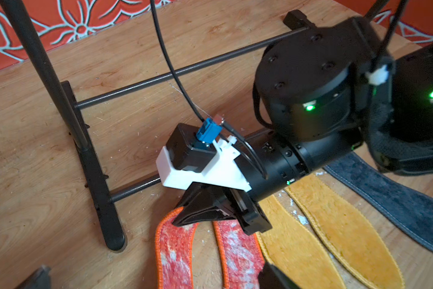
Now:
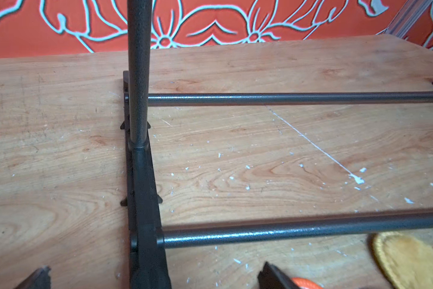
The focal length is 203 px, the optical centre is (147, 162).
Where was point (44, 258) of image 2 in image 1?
[53, 229]
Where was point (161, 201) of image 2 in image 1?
[107, 177]
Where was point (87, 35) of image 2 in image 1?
[9, 46]
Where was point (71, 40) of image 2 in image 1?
out of view
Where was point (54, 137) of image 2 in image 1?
[25, 156]
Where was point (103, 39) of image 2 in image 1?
hidden
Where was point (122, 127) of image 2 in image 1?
[70, 133]
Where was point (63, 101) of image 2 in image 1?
[18, 123]
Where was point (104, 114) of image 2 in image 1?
[54, 126]
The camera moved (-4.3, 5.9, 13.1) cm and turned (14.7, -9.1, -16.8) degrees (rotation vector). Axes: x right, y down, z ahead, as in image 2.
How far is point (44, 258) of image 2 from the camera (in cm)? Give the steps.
Match in image 1: (53, 229)
Lens distortion: small, but non-square pixels can throw off triangulation
Depth by eye: about 15.9 cm
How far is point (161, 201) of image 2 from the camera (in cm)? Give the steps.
Match in image 1: (107, 177)
Lens distortion: small
With the camera's turn undone = (107, 177) rotated by (-14.7, 9.1, 16.8) degrees = (128, 222)
Parallax in x = 128 - 161 = -33 px
Pixels from centre = 128 - 147 = -19 px
Depth = (focal length * move right - pixels from centre * move ahead) / parallax = (203 * (-4.3) - (-19) * 13.1) / (-33) = (-872.9 - (-248.9)) / (-33) = -624 / (-33) = 18.9 cm
